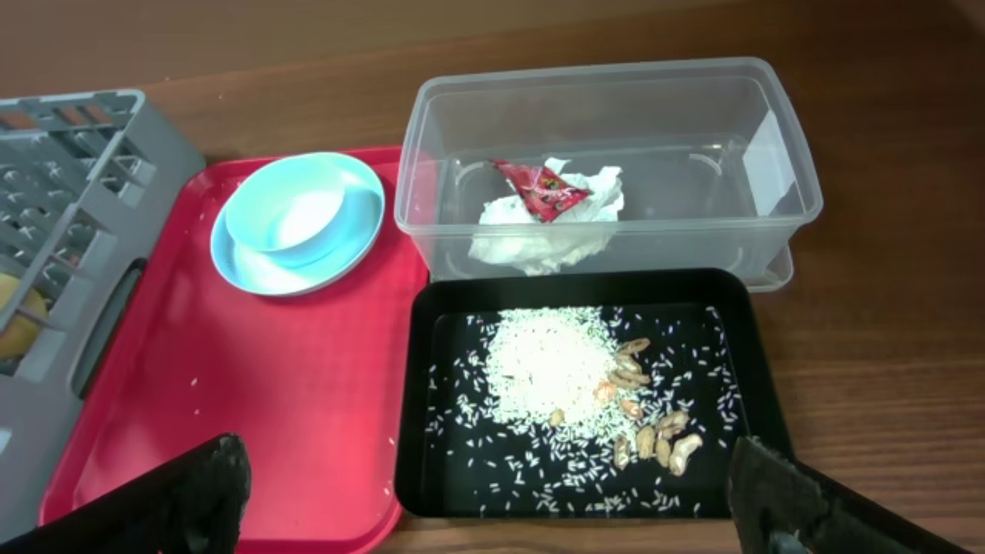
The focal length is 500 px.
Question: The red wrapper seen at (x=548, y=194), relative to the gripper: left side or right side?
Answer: right

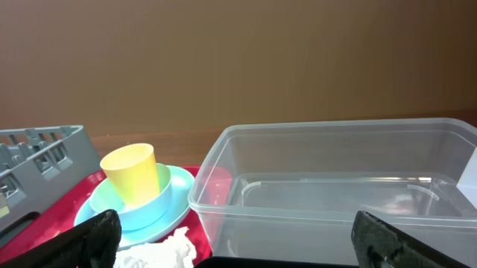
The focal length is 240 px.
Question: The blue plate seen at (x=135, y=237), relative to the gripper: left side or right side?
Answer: left

